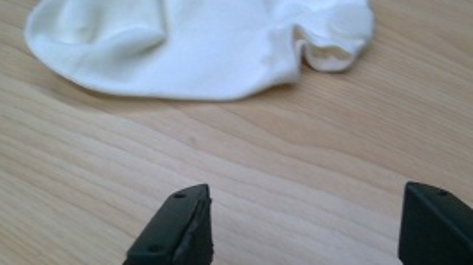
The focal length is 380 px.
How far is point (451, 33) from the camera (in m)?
0.213
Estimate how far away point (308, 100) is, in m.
0.176
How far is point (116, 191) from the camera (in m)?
0.143
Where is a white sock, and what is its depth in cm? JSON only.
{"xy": [157, 36], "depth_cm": 18.4}
